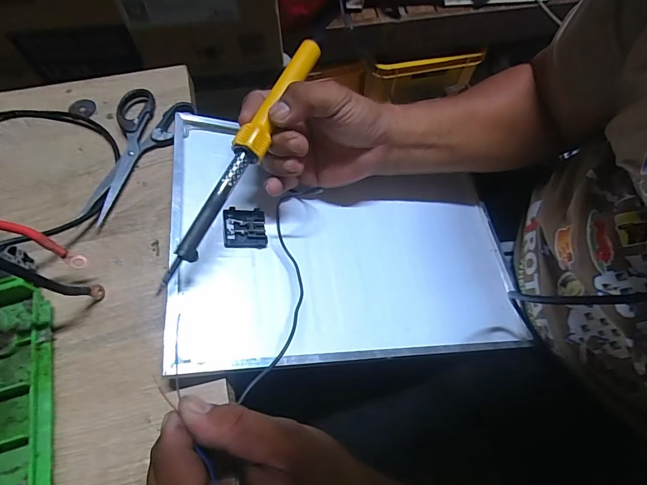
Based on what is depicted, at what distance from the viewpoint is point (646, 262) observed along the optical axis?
287 mm

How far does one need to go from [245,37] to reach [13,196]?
37.2 centimetres

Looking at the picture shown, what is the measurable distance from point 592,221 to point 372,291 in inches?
7.72

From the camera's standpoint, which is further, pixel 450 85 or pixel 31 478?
pixel 450 85

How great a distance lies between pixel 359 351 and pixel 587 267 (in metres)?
0.196

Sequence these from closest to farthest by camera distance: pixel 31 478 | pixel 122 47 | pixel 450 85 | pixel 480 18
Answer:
pixel 31 478
pixel 122 47
pixel 480 18
pixel 450 85

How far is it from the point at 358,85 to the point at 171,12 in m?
0.716

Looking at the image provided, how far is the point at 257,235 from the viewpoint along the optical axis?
12.68 inches

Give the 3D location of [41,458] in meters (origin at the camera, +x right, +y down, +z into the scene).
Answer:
(-0.178, 0.136, 0.238)

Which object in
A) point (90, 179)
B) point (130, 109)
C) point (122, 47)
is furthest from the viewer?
point (122, 47)

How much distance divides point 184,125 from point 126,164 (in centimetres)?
6.3

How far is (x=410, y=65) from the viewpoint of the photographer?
109.9 centimetres

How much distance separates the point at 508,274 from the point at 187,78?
16.18 inches

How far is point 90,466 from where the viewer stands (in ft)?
0.798

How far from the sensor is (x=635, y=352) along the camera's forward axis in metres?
0.271

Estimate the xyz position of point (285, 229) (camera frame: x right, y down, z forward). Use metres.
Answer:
(-0.034, -0.012, 0.342)

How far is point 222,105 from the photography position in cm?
63.0

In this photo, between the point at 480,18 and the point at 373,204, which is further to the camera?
the point at 480,18

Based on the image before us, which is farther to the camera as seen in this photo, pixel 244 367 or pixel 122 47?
pixel 122 47

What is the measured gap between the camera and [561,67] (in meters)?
0.342

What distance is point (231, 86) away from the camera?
607 millimetres

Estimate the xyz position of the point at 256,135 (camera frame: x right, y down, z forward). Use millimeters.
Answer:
(-50, -80, 282)

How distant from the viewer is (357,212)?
385 mm
